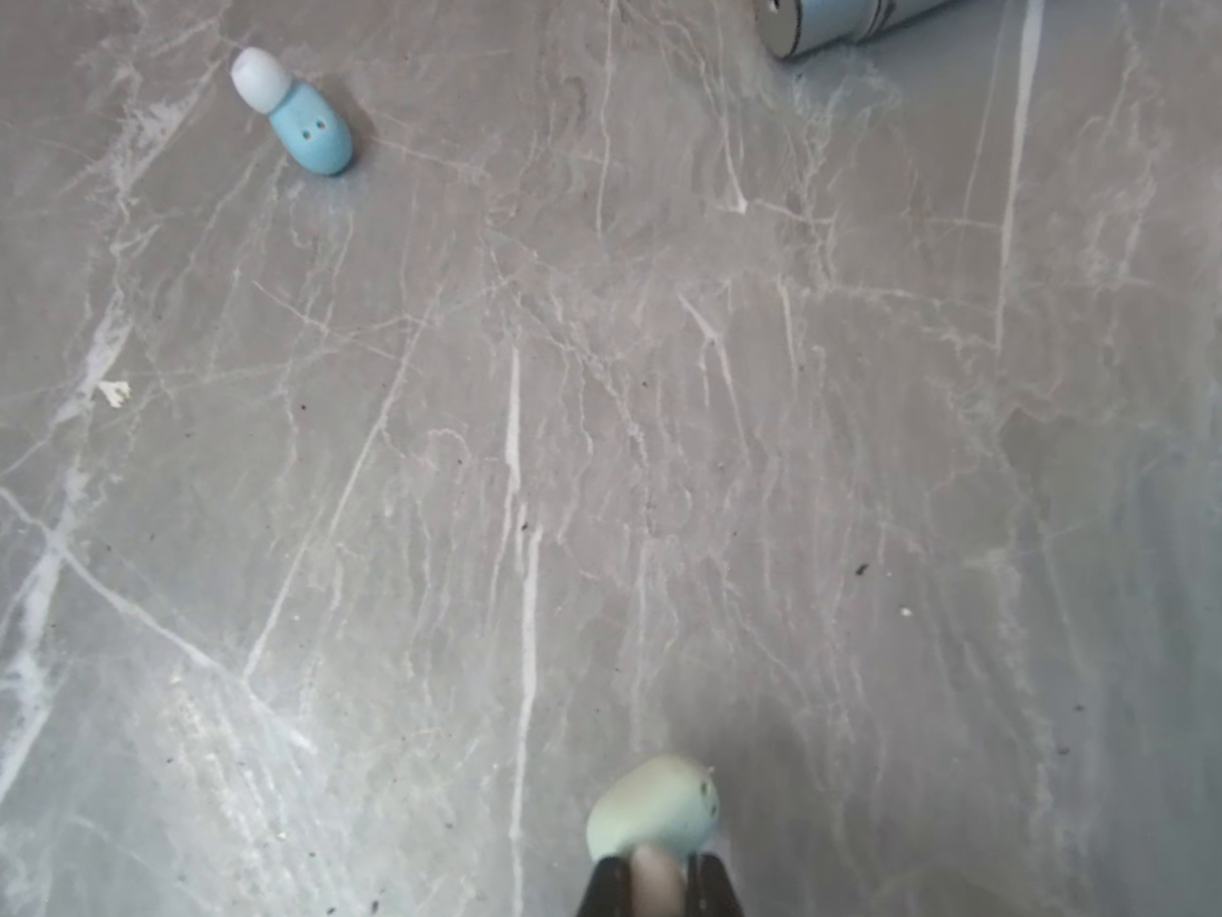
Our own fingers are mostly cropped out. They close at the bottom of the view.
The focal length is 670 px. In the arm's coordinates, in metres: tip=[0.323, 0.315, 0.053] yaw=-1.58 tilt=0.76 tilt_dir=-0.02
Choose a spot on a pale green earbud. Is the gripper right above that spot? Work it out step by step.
Pale green earbud: pixel (656, 807)
Where the gripper would land: (650, 886)
Error right in the picture ≈ 0.001 m
Error up in the picture ≈ 0.010 m
Picture right, in the arm's axes = (cos(yaw), sin(yaw)) = (cos(-1.58), sin(-1.58)) = (-0.009, -1.000)
Picture up, in the arm's axes = (-sin(yaw), cos(yaw)) = (1.000, -0.009)
Move = error right × picture right + error up × picture up = 0.001 × (-0.009, -1.000) + 0.010 × (1.000, -0.009) = (0.010, -0.001) m
New position = tip + move = (0.323, 0.315) + (0.010, -0.001) = (0.333, 0.314) m
Distance to move = √(0.010² + (-0.001)²) = 0.010 m
Lined up (within 0.02 m)? 0.010 < 0.02, so yes
